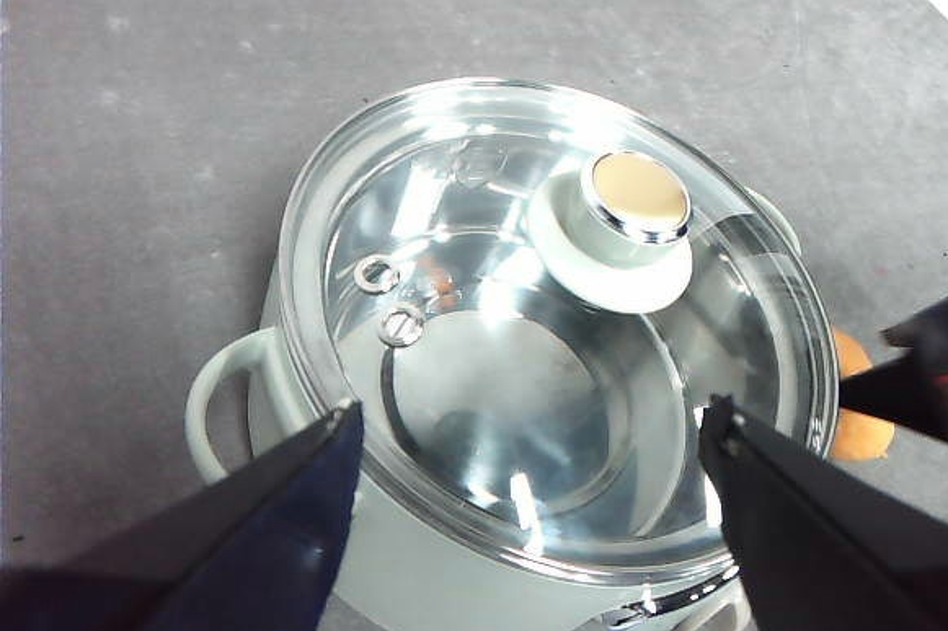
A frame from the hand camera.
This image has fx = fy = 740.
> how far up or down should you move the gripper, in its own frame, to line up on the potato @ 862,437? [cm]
The gripper should go 18.1 centimeters down.
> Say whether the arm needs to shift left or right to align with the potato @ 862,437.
I'd say right.
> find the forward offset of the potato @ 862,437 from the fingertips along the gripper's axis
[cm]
27.5 centimeters from the fingertips.
